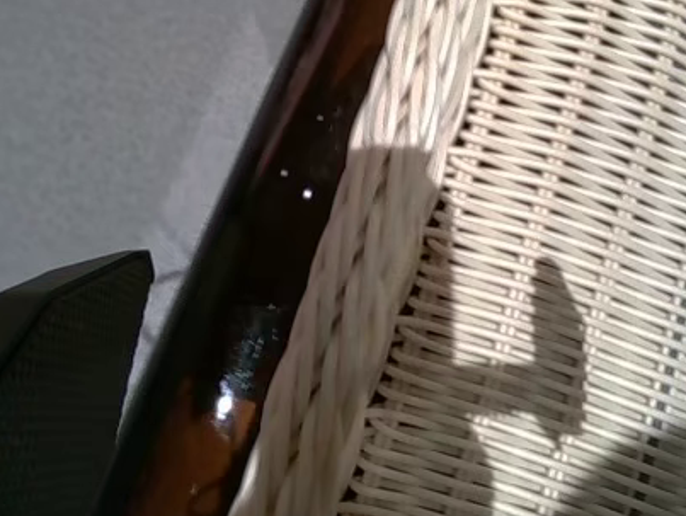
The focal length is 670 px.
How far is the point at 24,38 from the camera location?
547 mm

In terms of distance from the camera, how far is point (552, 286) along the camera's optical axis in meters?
0.194

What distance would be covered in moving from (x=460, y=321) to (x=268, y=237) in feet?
0.202

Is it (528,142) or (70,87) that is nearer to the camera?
(528,142)

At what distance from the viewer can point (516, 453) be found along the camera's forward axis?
0.189m

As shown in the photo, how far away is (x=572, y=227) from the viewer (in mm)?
196

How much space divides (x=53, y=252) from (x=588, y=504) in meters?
0.446

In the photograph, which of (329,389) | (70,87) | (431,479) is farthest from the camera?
(70,87)

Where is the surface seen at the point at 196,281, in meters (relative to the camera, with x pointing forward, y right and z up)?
(0.209, -0.045, -0.007)

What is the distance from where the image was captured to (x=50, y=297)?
8.3 centimetres

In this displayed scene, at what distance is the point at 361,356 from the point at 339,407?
0.035 ft

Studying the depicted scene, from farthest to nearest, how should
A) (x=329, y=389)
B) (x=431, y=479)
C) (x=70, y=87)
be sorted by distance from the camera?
(x=70, y=87) → (x=431, y=479) → (x=329, y=389)

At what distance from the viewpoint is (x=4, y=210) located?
1.720ft

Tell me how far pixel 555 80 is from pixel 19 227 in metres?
0.454

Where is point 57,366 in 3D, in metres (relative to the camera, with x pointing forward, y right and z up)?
(0.082, -0.034, -0.013)

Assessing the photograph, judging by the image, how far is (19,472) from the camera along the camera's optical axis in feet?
0.241

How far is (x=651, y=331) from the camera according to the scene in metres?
0.195

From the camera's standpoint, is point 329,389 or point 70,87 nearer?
point 329,389

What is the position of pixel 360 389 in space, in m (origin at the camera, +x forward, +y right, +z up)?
(0.135, 0.004, -0.026)

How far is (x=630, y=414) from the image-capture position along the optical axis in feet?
0.631

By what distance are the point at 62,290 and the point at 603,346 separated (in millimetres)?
157

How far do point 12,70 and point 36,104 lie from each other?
37mm

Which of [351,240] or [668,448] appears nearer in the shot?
[351,240]
